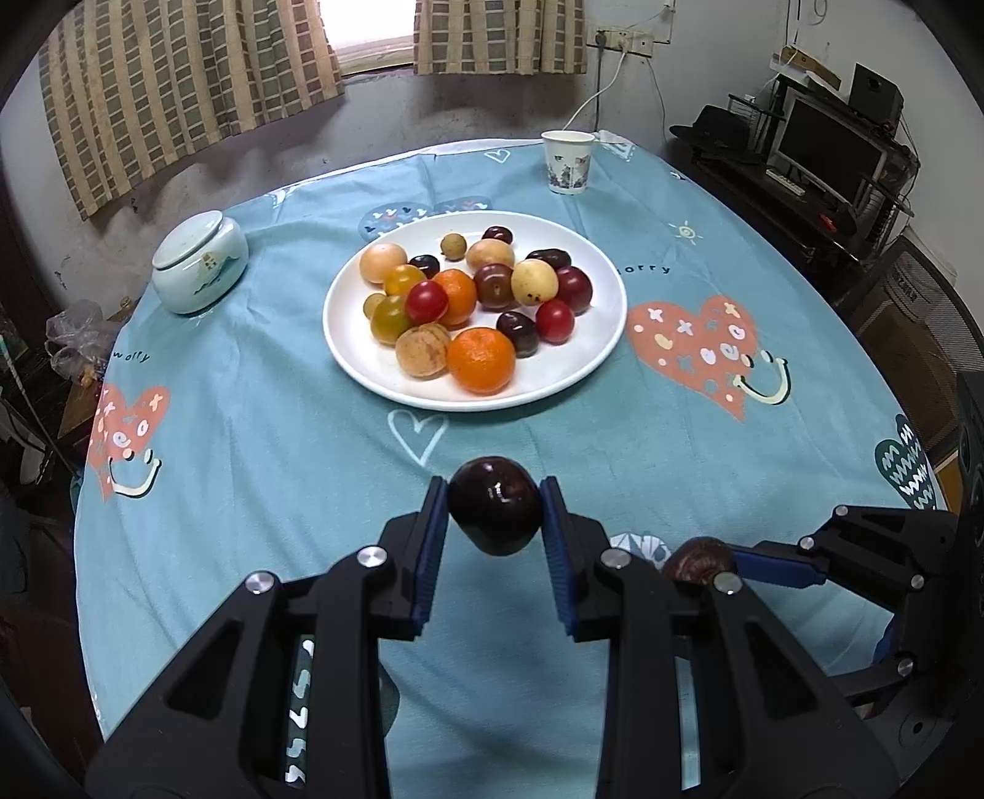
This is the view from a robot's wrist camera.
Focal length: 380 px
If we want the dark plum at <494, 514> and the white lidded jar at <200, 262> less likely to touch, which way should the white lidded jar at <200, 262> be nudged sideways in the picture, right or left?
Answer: Left.
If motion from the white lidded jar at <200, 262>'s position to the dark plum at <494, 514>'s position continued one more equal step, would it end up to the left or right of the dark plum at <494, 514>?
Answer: Right.
